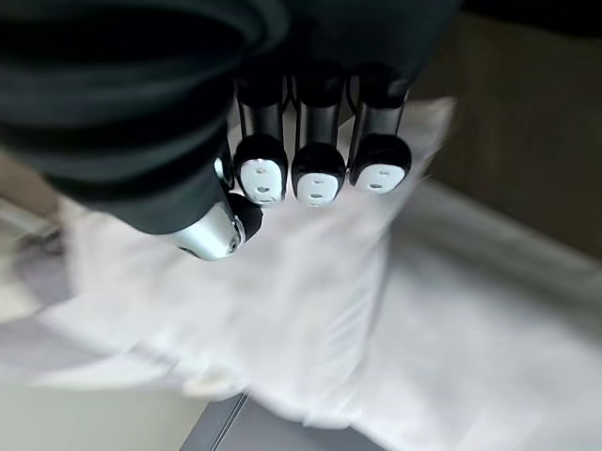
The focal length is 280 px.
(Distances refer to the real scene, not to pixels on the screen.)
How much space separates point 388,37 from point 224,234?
66mm

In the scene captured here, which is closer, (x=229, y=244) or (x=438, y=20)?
(x=438, y=20)

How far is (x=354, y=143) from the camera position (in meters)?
0.096

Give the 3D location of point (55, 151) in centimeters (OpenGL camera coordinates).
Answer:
(-4.0, 1.4, -4.7)

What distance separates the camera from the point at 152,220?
0.223 feet

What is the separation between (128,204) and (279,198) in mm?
51

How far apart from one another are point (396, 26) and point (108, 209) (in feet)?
0.237

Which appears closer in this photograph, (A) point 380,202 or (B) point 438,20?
(B) point 438,20

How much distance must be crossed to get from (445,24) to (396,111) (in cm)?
2.3

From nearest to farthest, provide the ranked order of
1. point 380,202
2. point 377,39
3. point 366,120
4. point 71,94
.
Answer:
1. point 71,94
2. point 377,39
3. point 366,120
4. point 380,202

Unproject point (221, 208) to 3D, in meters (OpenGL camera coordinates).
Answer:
(-0.021, 0.008, -0.082)

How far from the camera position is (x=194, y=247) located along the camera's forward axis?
8.6 cm

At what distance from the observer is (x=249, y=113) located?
0.281 ft

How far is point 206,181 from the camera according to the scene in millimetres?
67

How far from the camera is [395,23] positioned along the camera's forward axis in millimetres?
58

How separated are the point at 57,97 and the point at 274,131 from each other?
59 millimetres

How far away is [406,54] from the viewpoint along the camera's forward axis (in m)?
0.065

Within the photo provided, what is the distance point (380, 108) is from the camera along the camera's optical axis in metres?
0.080

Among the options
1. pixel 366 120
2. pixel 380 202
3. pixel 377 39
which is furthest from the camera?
pixel 380 202

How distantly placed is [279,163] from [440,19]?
0.165ft

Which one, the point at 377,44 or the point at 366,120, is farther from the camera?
the point at 366,120

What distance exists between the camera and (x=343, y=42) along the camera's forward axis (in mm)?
61

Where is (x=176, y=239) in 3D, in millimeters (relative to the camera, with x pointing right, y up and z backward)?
(-33, -1, -80)
